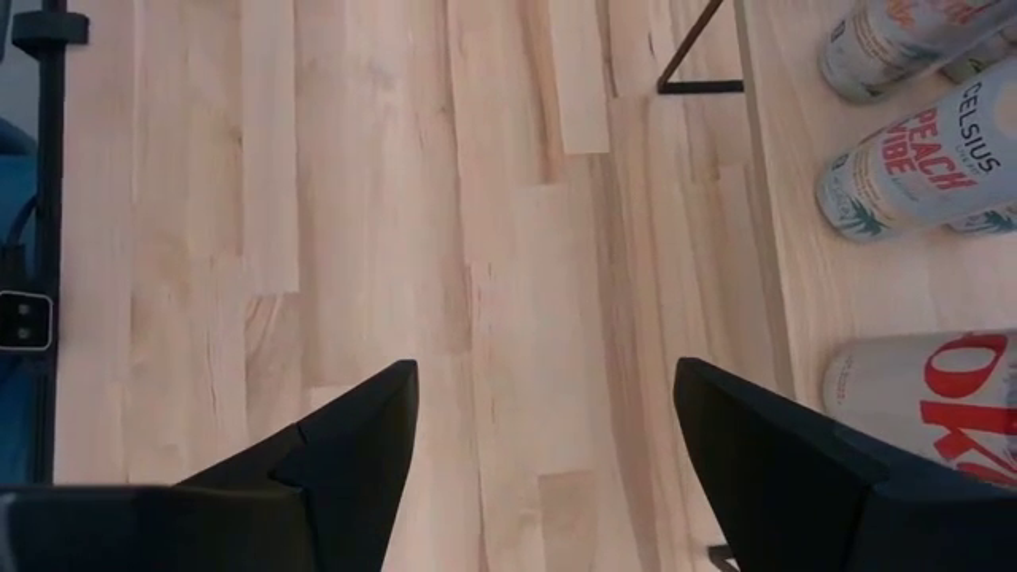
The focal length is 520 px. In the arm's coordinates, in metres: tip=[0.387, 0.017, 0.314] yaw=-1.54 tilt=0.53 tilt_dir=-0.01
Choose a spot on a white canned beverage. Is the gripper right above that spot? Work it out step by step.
White canned beverage: pixel (919, 390)
Where the gripper would land: (506, 379)
Gap right in the image ≈ 0.172 m
Gap up in the image ≈ -0.003 m
Image right, in the arm's axes = (cos(yaw), sin(yaw)) = (cos(-1.54), sin(-1.54)) = (0.031, -1.000)
Image up, in the arm's axes = (-sin(yaw), cos(yaw)) = (1.000, 0.031)
Move = gap right × image right + gap up × image up = 0.172 × (0.031, -1.000) + (-0.003) × (1.000, 0.031) = (0.002, -0.172) m
New position = tip + move = (0.387, 0.017) + (0.002, -0.172) = (0.389, -0.155) m
Length of the move = √(0.002² + (-0.172)²) = 0.172 m
Lined up (within 0.02 m)? 0.172 ≥ 0.02, so no
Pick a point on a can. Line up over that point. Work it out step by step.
Can: pixel (927, 173)
Where the gripper would land: (506, 379)
Gap right in the image ≈ 0.180 m
Gap up in the image ≈ 0.092 m
Image right, in the arm's axes = (cos(yaw), sin(yaw)) = (cos(-1.54), sin(-1.54)) = (0.031, -1.000)
Image up, in the arm's axes = (-sin(yaw), cos(yaw)) = (1.000, 0.031)
Move = gap right × image right + gap up × image up = 0.180 × (0.031, -1.000) + 0.092 × (1.000, 0.031) = (0.098, -0.177) m
New position = tip + move = (0.387, 0.017) + (0.098, -0.177) = (0.485, -0.160) m
Length of the move = √(0.098² + (-0.177)²) = 0.202 m
Already lined up (within 0.02 m)? 0.202 ≥ 0.02, so no
